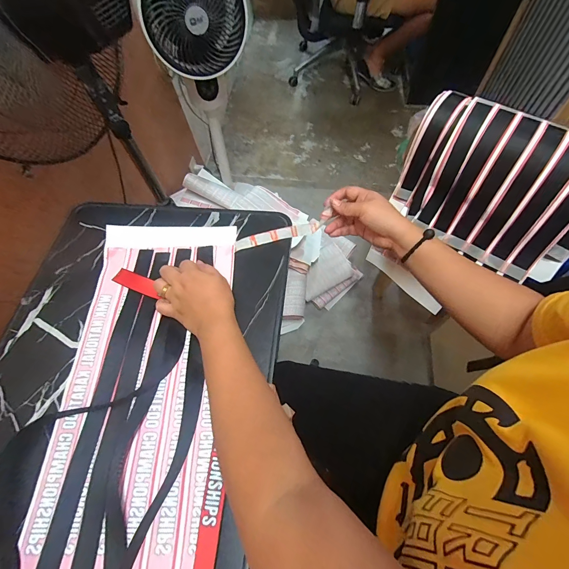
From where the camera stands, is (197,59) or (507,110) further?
(197,59)

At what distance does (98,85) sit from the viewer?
495 mm

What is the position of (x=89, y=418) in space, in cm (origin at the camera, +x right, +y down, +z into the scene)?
(-24.6, 16.9, 39.0)

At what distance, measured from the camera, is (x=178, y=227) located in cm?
51.4

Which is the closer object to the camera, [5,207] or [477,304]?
[477,304]

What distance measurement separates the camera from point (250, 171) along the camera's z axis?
5.120 ft

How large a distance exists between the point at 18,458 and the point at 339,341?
0.910 m

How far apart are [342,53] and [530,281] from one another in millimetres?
1832

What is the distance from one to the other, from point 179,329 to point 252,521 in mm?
268

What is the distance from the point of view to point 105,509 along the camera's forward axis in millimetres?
341

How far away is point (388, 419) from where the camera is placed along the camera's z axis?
0.548 meters

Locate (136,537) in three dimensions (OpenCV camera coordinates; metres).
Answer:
(-0.159, 0.271, 0.331)

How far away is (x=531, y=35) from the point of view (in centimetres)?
130.0

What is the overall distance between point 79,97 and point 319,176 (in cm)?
110.5

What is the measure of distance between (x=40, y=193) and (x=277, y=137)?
49.31 inches

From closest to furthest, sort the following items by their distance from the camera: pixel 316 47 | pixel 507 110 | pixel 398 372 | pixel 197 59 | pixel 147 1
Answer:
pixel 507 110 → pixel 147 1 → pixel 197 59 → pixel 398 372 → pixel 316 47

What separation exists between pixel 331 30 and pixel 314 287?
1.426 m

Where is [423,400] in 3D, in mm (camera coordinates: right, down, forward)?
(242, 201, 538)

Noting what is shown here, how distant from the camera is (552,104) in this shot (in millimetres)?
1106

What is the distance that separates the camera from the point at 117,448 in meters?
0.371

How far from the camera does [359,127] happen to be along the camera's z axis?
64.36 inches

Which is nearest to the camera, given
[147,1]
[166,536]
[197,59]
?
[166,536]

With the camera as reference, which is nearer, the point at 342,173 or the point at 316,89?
the point at 342,173
